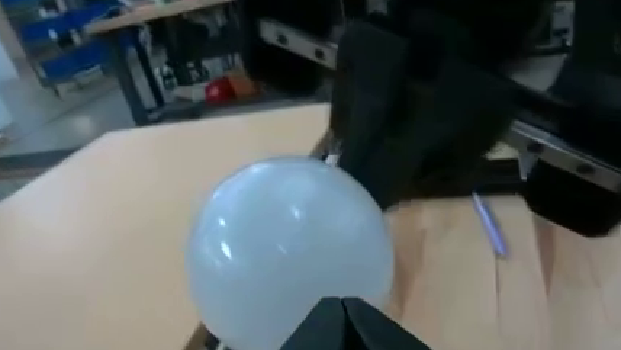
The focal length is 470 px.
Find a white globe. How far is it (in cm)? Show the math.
Position in the image: (289, 244)
Opposite edges: (193, 294), (377, 204)
Span in pixels = √((377 - 193)² + (294 - 204)²) = 205 px
Real span ≈ 6.5 cm
Distance from the camera = focal length × real span / span in pixels = 470 × 6.5 / 205 = 14.9 cm
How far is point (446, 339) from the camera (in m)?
0.442
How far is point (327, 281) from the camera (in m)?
0.137
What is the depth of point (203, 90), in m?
2.902
